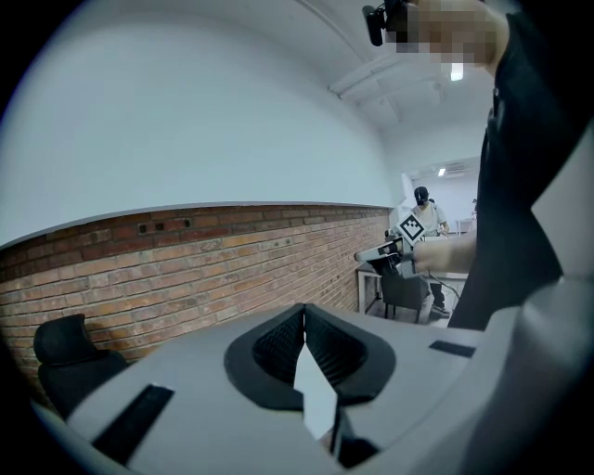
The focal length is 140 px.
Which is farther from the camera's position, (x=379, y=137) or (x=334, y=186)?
(x=379, y=137)

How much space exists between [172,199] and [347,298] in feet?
5.135

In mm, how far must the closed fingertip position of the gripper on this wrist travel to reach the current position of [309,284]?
937

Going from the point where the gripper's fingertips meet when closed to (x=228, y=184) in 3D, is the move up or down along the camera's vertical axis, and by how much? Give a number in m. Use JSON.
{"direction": "up", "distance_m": 0.270}

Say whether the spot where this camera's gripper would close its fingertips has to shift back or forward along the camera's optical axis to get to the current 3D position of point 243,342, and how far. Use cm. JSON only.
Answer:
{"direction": "back", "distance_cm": 5.2}

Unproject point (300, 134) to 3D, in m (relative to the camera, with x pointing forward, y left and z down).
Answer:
(0.791, -0.011, -0.670)

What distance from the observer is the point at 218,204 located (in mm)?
536

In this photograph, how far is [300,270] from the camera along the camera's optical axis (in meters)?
0.944

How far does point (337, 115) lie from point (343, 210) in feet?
3.287

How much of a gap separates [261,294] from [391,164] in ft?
10.079

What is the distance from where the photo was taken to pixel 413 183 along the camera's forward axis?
4318 mm

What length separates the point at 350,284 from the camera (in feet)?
4.564

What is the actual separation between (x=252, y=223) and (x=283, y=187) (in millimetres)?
250

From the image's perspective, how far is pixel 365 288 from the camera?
1.542 m

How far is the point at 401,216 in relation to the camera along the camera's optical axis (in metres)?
2.386

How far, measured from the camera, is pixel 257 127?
596 millimetres

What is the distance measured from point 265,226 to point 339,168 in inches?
30.74

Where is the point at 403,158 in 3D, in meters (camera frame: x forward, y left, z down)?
(2.099, -1.994, -1.506)

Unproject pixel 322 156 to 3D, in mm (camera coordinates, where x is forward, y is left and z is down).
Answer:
(927, -173, -586)

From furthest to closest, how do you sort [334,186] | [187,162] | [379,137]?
[379,137] > [334,186] > [187,162]

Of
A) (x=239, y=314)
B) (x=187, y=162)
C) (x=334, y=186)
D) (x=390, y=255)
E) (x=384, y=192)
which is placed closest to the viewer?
(x=390, y=255)

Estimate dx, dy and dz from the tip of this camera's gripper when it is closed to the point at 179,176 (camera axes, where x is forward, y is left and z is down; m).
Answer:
(0.284, 0.438, -0.272)

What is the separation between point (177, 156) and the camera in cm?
38.1

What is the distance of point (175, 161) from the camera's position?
1.244 ft

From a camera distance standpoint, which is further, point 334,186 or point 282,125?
point 334,186

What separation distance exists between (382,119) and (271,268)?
3.210 m
